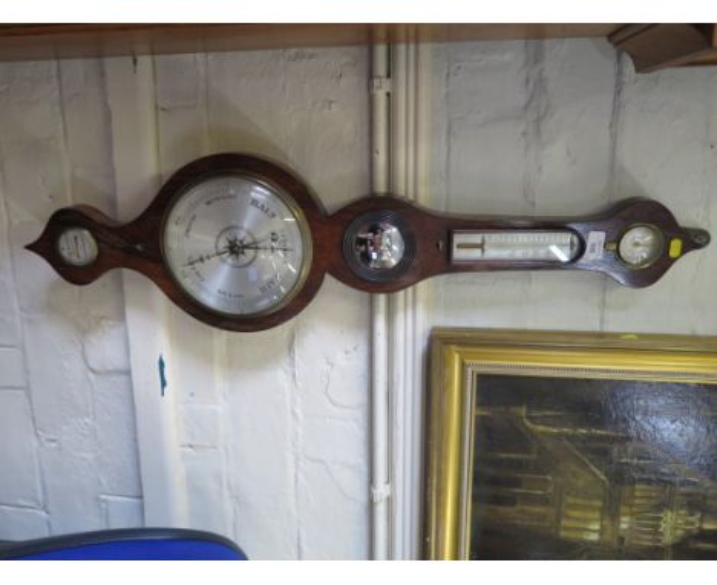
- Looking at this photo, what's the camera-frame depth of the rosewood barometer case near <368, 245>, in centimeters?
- roughly 104.0 centimeters
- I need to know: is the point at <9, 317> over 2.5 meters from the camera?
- no
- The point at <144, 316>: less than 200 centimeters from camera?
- yes
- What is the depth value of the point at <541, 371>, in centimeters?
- roughly 106.4 centimeters
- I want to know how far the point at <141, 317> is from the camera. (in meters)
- roughly 1.157 meters
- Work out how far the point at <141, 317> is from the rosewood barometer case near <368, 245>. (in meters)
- roughly 0.388 meters
